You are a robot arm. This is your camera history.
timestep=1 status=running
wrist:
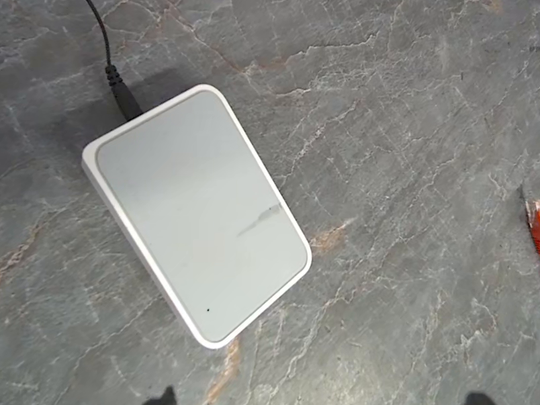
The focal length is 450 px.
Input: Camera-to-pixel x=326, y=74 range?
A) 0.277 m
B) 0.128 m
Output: A) 0.277 m
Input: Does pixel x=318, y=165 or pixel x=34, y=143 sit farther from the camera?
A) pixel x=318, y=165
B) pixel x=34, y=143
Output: A) pixel x=318, y=165
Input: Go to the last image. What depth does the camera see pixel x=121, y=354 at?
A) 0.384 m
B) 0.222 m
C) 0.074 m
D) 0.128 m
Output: B) 0.222 m
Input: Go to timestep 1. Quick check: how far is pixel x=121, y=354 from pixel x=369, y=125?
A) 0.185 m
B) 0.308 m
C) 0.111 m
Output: A) 0.185 m
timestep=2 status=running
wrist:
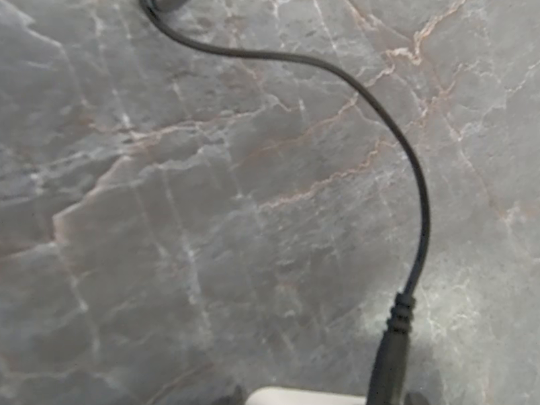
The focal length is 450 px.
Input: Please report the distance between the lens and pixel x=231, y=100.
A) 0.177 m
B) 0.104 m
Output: B) 0.104 m
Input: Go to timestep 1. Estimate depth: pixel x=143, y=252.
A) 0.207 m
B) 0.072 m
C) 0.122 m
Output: A) 0.207 m
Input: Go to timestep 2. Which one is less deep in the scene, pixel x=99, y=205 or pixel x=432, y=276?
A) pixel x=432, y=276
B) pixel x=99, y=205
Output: B) pixel x=99, y=205
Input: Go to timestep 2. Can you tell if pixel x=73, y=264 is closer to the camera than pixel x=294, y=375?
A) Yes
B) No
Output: A) Yes
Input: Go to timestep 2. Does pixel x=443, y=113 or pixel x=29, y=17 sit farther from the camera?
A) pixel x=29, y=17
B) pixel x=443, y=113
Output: B) pixel x=443, y=113
